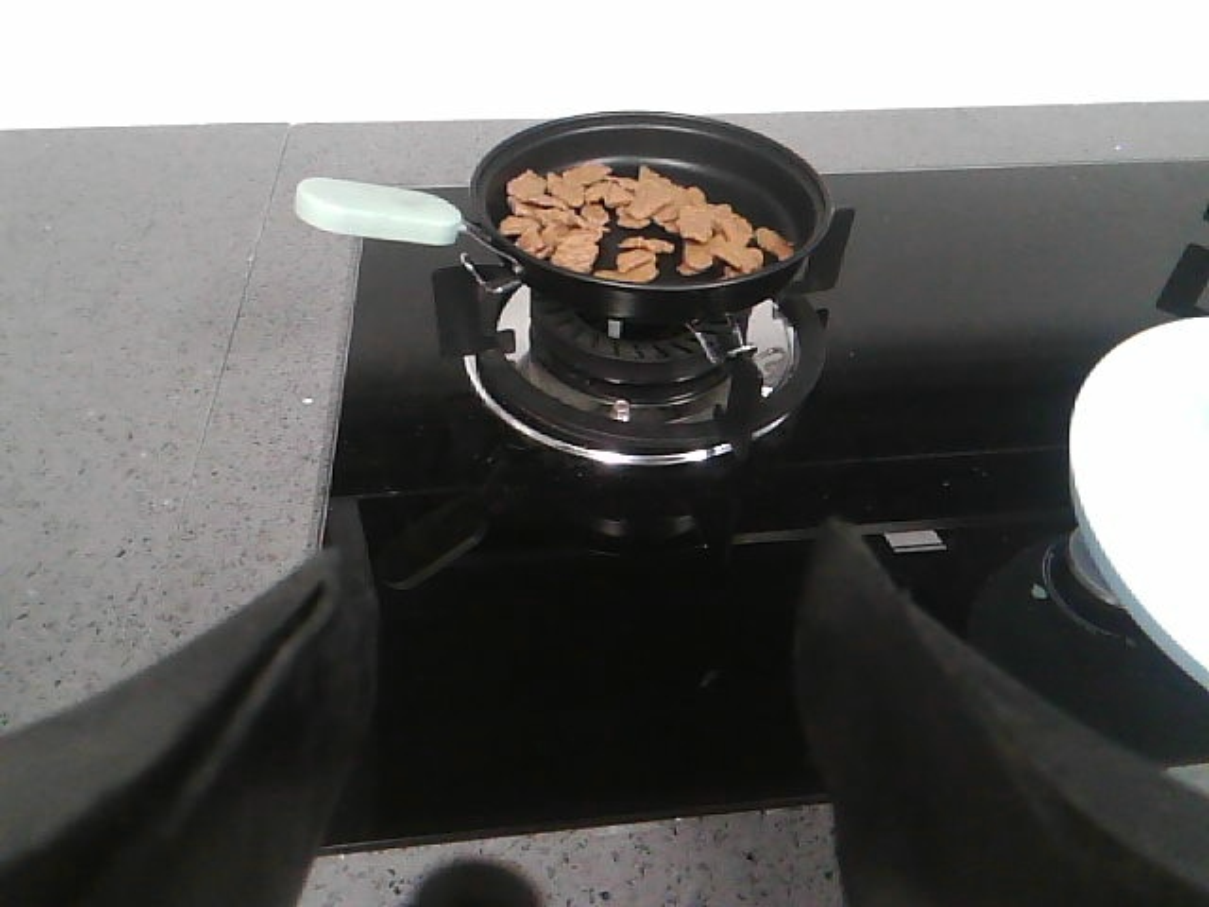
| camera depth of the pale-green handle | 34.2 cm |
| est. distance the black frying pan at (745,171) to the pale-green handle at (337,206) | 21.2 cm |
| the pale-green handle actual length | 6.1 cm |
